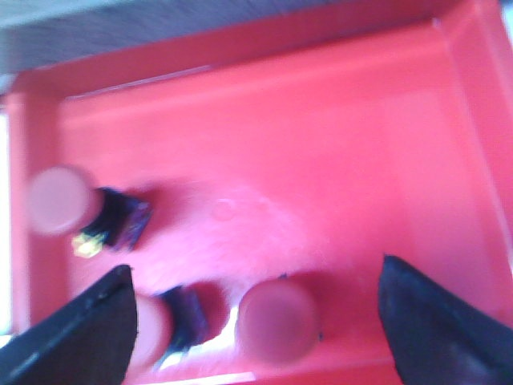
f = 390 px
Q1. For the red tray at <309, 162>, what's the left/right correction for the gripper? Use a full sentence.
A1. With respect to the gripper tips, the lateral displacement of the red tray at <309, 162> is 3.3 centimetres right.

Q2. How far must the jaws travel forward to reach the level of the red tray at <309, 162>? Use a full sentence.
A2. In the gripper's forward direction, the gap from the tips to the red tray at <309, 162> measures 15.5 centimetres.

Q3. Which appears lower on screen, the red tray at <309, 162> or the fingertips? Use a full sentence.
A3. In the image, the fingertips appear lower than the red tray at <309, 162>.

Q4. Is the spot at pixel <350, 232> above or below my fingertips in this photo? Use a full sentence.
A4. In the photo, the spot at pixel <350, 232> is above the fingertips.

